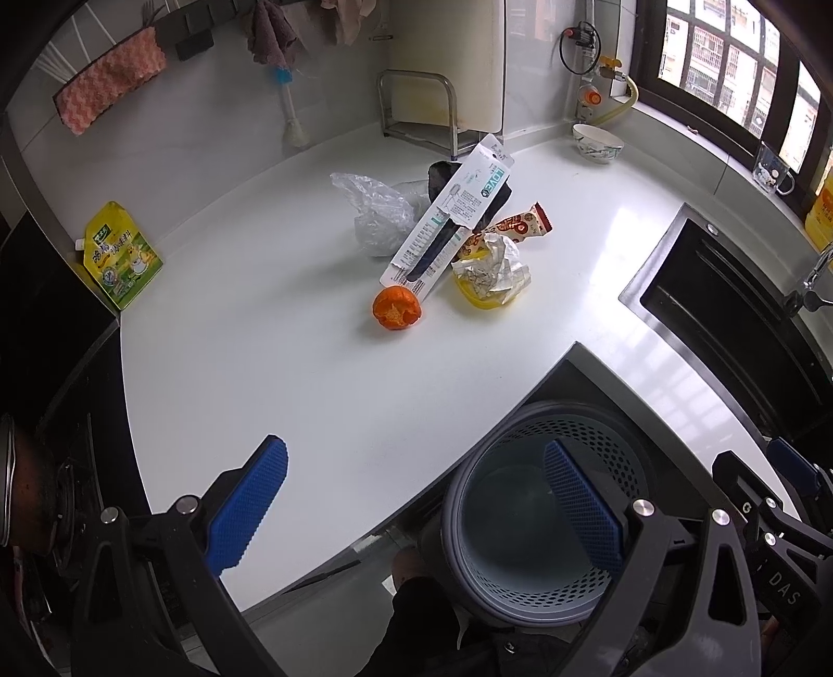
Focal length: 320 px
Would moving the orange peel a bit to the left, as the camera sees it, bring it sideways closer to the snack wrapper?
a: no b: yes
=> a
If I want to set a napkin beside the orange peel on the side away from the snack wrapper, which side of the orange peel is that in the image, left or right?
a: left b: right
=> a
